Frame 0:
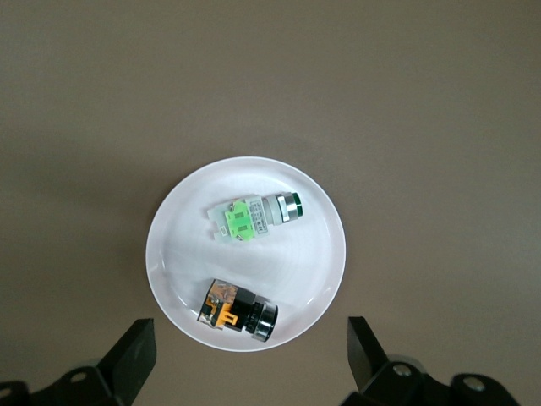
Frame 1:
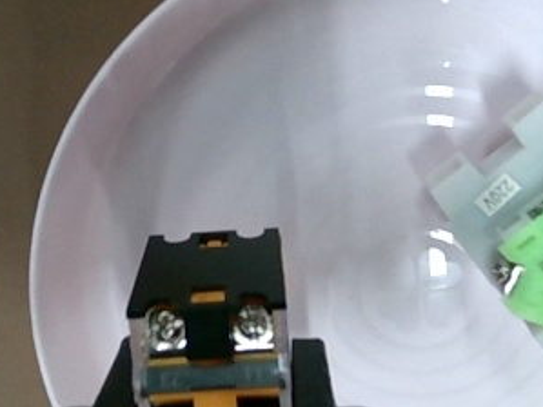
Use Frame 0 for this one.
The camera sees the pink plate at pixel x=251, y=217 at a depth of 11.2 inches.
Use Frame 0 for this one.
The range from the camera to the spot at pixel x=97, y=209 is 11.6 inches.
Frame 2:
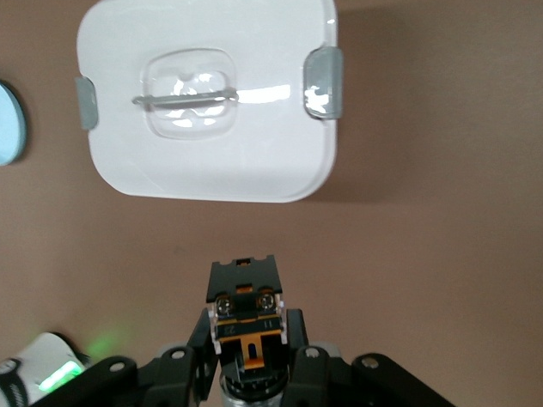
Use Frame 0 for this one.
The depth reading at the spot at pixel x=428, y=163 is 13.2 inches.
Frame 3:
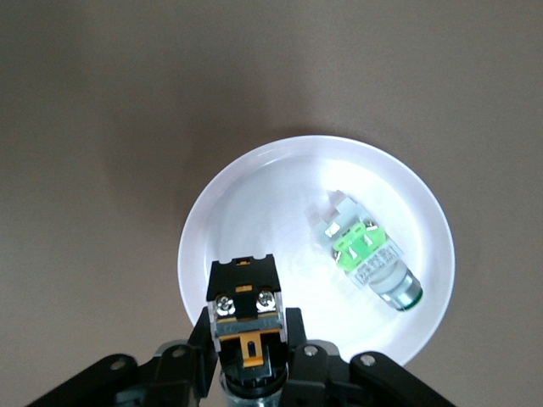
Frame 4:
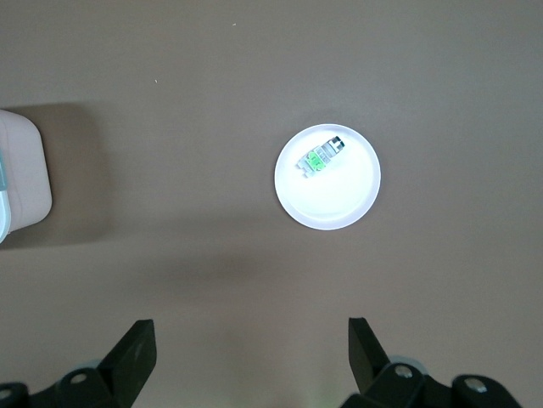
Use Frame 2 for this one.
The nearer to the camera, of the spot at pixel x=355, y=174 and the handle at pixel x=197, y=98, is the handle at pixel x=197, y=98.
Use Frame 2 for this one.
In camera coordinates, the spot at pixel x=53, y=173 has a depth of 28.0 inches.
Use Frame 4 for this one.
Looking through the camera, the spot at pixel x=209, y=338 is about 25.1 inches away.
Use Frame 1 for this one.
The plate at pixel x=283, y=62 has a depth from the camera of 6.2 inches.
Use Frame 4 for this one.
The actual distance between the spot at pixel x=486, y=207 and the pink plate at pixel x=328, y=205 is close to 11.3 inches.
